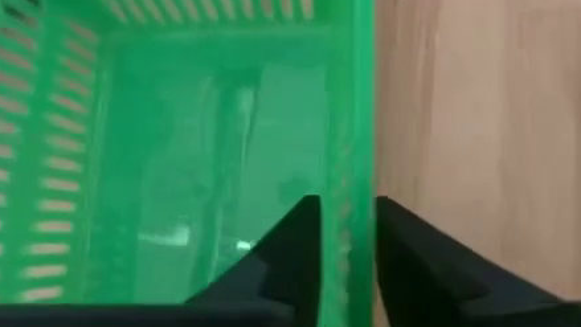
The lateral correction needed for the green basket located at 156,99 is to the left.
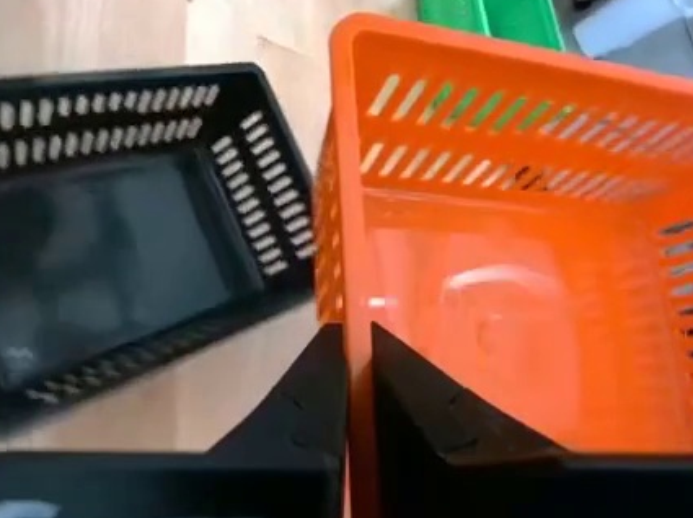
The lateral correction needed for the black perforated plastic basket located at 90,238 is to the left.
